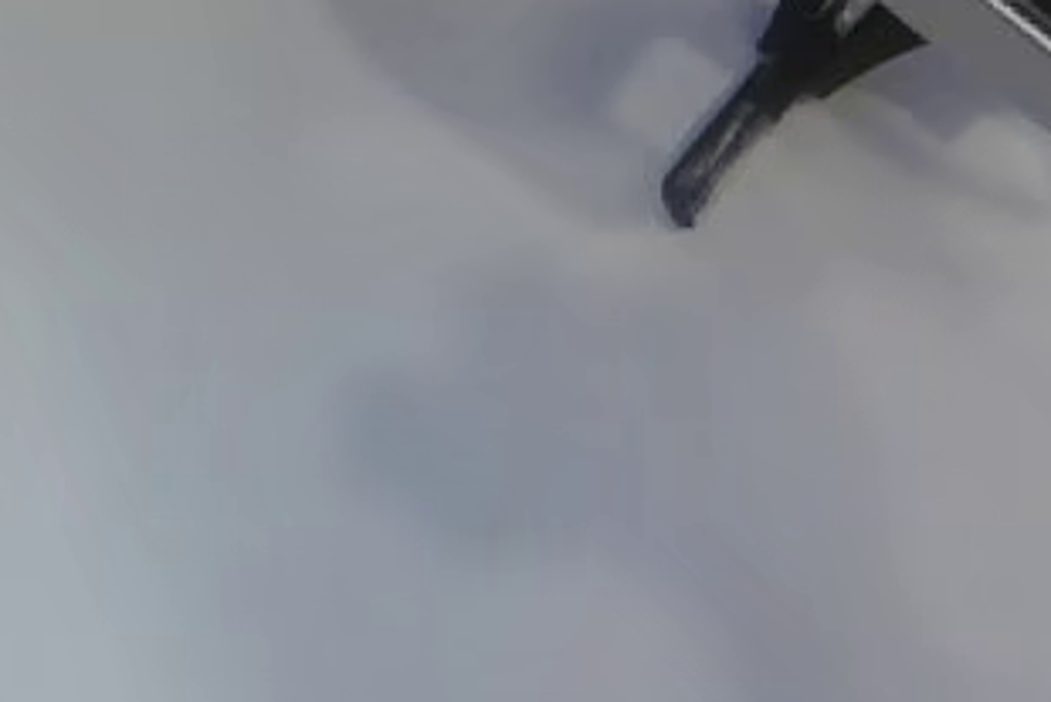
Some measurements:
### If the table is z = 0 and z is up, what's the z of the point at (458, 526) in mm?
0 millimeters

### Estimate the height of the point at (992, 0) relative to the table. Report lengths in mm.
137 millimeters

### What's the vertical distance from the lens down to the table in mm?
363 millimeters

